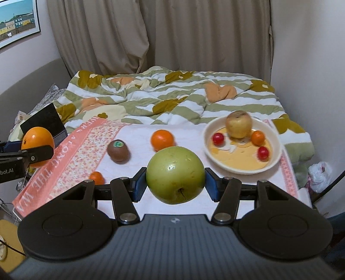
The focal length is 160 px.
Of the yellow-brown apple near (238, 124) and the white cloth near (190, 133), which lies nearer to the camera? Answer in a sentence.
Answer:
Between the yellow-brown apple near (238, 124) and the white cloth near (190, 133), the lens is nearest to the yellow-brown apple.
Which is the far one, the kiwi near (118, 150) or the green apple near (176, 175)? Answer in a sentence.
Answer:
For the kiwi near (118, 150) versus the green apple near (176, 175), the deeper object is the kiwi.
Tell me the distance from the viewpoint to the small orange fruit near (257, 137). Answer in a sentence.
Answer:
The distance from the camera to the small orange fruit near (257, 137) is 35.7 centimetres.
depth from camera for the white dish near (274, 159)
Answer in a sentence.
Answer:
The camera sees the white dish near (274, 159) at a depth of 30.9 centimetres.
